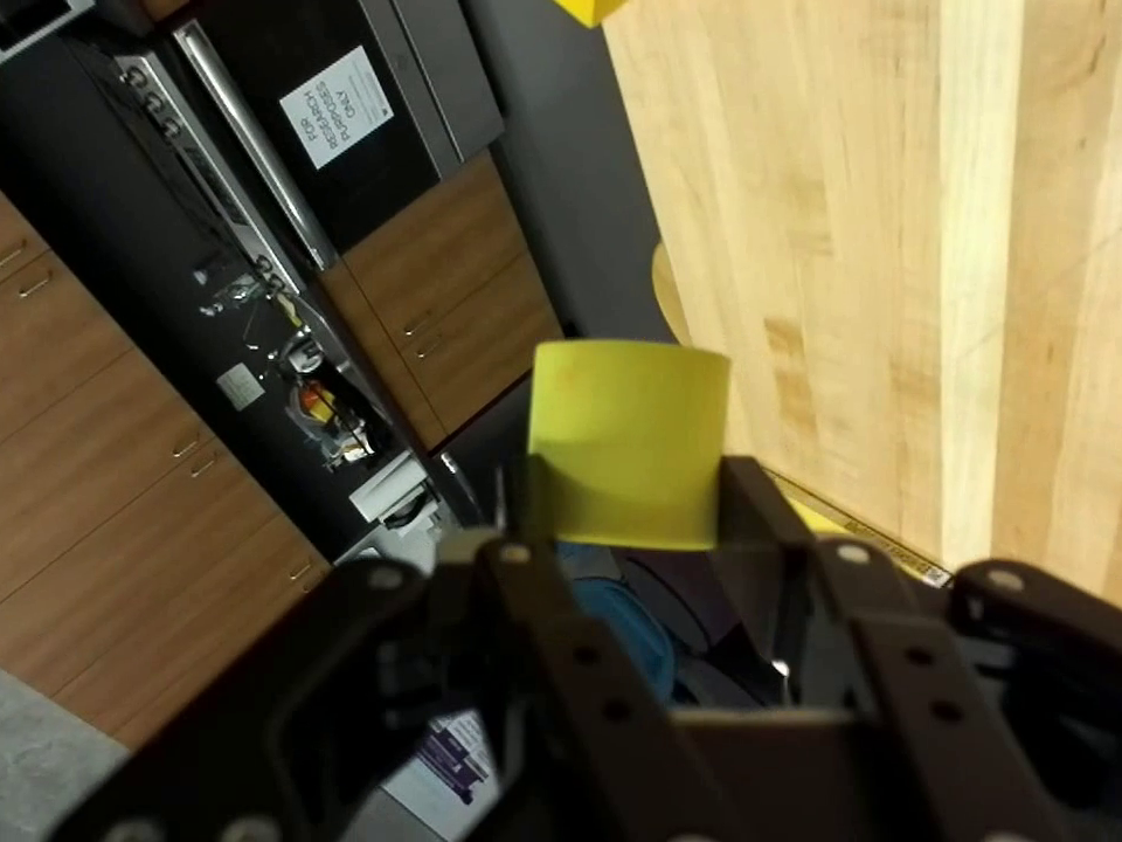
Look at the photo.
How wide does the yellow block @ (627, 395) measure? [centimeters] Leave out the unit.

3.6

